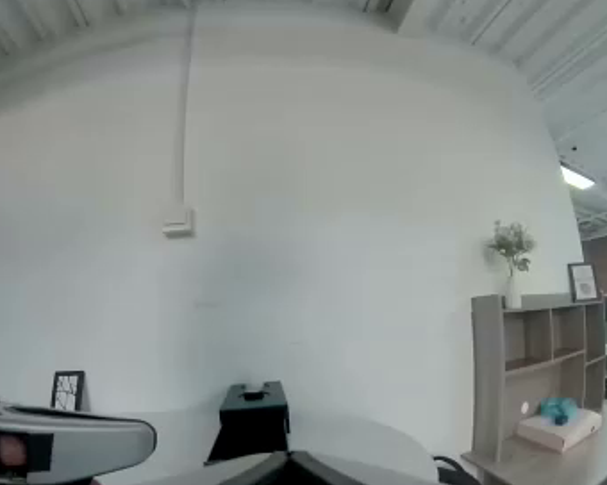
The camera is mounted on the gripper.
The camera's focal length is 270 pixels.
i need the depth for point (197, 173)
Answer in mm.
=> 844
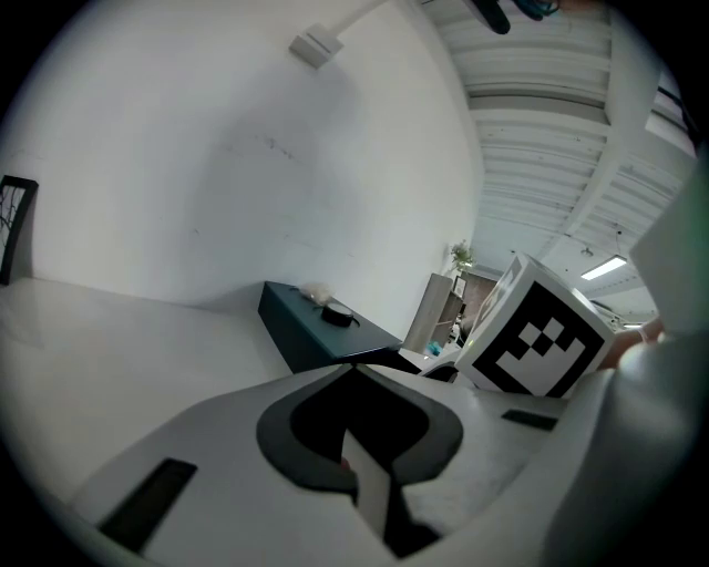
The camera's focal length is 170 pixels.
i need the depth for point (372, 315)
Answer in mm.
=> 607
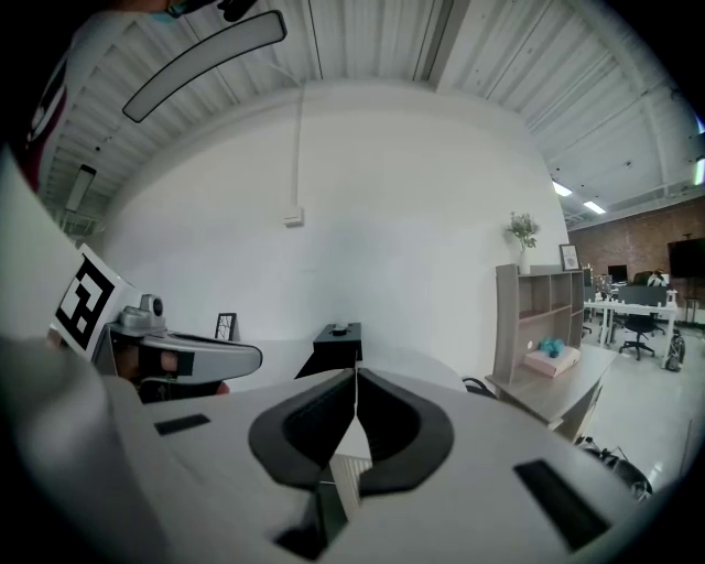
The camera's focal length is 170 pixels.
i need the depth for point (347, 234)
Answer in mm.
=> 712
